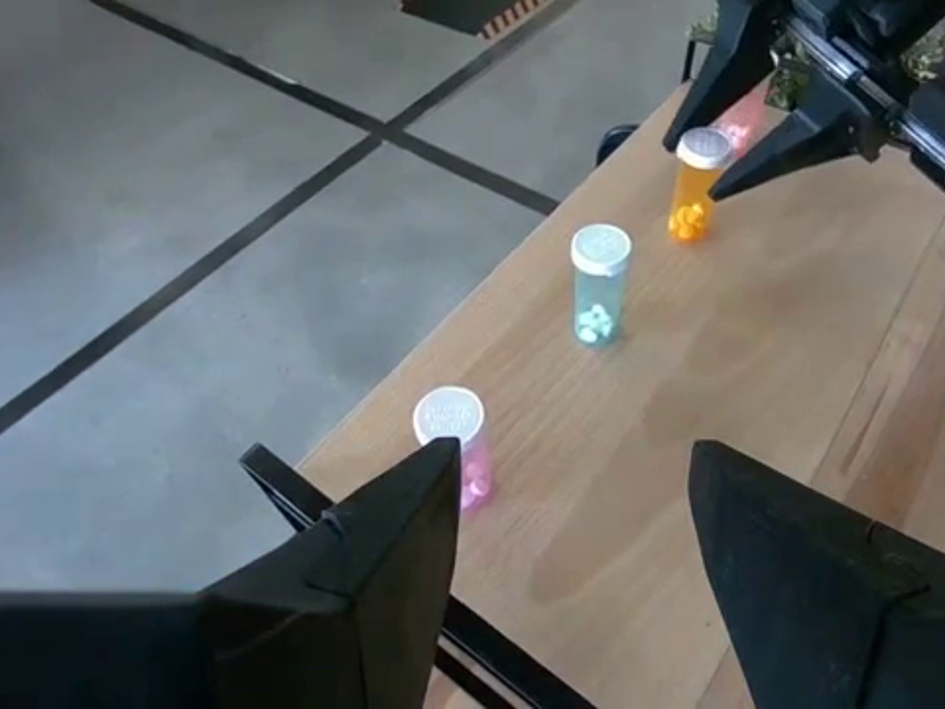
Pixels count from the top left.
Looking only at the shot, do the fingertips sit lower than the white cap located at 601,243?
Yes.
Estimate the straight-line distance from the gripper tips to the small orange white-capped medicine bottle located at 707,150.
It's 26.5 cm.
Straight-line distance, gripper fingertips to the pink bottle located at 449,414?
It's 13.2 cm.
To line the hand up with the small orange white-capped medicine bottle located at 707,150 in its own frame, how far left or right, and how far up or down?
The alignment correction needed for the small orange white-capped medicine bottle located at 707,150 in the gripper's frame is 8.1 cm right and 4.5 cm up.
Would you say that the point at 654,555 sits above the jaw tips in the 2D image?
No.
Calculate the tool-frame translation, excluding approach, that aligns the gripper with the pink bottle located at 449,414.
To center the pink bottle located at 449,414 on the tool axis, the gripper moves 4.0 cm left and 4.4 cm down.
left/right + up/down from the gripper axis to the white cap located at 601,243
2.2 cm right and 0.7 cm up in the gripper frame.
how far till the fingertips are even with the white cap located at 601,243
19.2 cm in the pointing direction.
